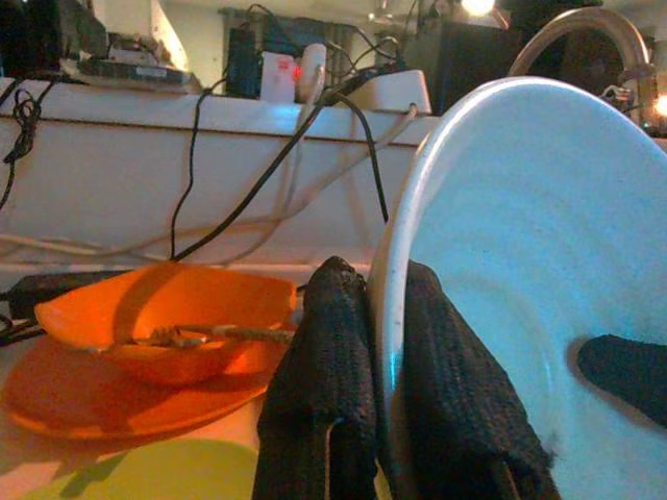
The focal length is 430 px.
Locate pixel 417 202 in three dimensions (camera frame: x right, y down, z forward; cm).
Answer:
(1.4, -0.9, 7.4)

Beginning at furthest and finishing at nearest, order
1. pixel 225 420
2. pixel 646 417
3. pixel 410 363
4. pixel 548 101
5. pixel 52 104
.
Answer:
pixel 52 104, pixel 225 420, pixel 646 417, pixel 548 101, pixel 410 363

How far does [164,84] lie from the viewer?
42.8 cm

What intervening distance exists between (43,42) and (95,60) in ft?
0.289

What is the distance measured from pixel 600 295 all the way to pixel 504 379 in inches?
4.54

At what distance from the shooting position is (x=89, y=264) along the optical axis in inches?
18.69

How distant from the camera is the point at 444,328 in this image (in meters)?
0.066

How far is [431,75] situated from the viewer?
0.567 m

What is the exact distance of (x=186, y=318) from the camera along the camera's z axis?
41.2 cm

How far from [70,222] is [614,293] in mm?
500

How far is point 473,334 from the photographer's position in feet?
0.222

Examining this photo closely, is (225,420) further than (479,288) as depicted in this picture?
Yes

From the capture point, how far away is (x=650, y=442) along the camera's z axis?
0.137 m

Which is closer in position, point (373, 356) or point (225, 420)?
point (373, 356)

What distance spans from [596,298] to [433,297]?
0.374 ft

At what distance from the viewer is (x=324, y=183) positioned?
510 millimetres

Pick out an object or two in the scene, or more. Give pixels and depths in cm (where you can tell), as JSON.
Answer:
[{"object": "orange plate", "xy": [63, 391]}, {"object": "orange bowl", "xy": [168, 320], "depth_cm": 40.5}]

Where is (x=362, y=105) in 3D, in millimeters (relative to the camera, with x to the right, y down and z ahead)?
(30, -168, 485)
